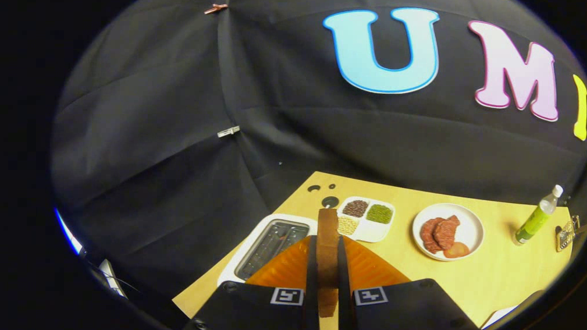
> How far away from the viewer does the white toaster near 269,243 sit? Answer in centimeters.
The white toaster near 269,243 sits about 29.1 centimeters away.
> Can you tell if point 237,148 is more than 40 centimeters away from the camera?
Yes
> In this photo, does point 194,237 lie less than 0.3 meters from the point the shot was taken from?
No
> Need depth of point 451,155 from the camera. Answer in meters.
I'd estimate 0.432 meters.
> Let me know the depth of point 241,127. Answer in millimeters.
823 millimeters or so.
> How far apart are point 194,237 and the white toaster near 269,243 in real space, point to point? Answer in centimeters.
Around 61.5 centimeters, point to point.
